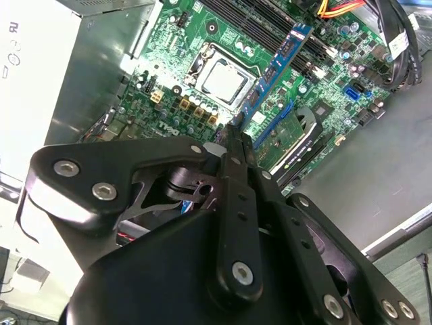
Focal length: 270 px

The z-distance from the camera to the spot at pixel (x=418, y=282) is 43.8cm.
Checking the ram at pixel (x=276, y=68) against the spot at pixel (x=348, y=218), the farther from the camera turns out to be the spot at pixel (x=348, y=218).
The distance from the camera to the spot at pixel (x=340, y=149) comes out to 31.7cm.
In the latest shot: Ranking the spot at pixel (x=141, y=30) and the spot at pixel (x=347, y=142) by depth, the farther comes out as the spot at pixel (x=347, y=142).
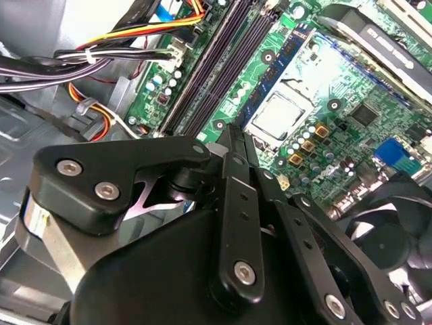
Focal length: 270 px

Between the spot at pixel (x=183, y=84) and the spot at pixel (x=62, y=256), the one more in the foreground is the spot at pixel (x=62, y=256).
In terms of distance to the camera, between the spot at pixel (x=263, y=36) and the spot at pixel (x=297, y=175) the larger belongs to the spot at pixel (x=297, y=175).
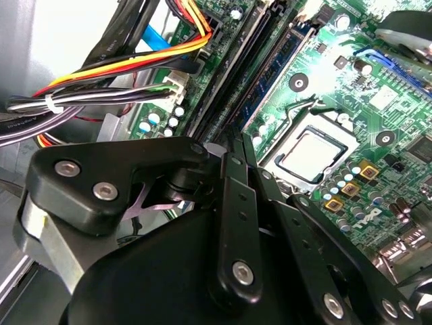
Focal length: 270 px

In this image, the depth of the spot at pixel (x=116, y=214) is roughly 7.2cm.
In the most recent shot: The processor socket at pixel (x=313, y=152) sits 18.7cm from the camera.
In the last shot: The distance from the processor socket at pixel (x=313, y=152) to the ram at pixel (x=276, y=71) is 6.4cm.
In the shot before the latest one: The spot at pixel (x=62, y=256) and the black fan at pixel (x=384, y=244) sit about 21.2cm from each other.
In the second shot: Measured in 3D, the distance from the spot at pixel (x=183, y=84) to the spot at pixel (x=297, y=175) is 15.1cm.
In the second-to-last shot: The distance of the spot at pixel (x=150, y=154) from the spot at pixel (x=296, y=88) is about 17.4cm.
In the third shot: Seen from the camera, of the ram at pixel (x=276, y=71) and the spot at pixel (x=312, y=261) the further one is the ram at pixel (x=276, y=71).
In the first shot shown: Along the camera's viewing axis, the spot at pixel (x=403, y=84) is 26.0cm out.
